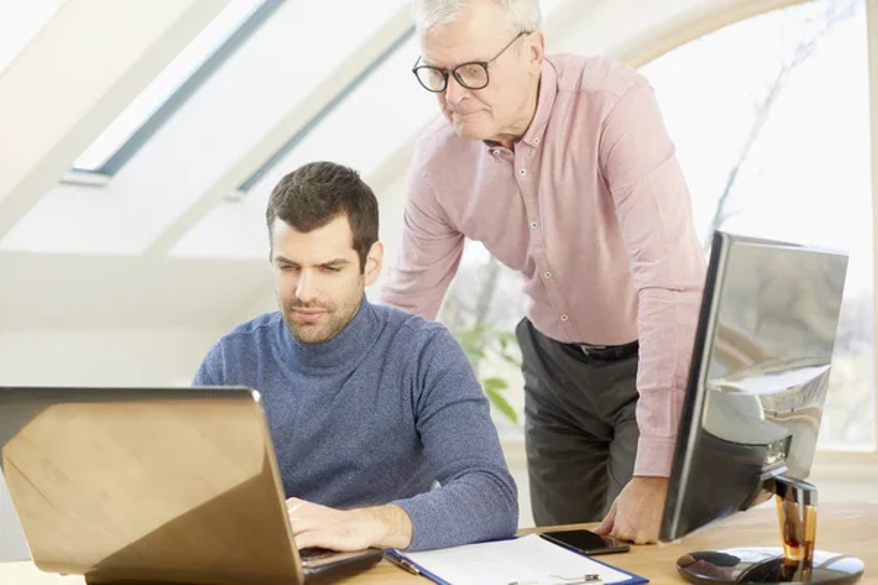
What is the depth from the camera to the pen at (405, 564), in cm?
204.0
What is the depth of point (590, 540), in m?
2.156
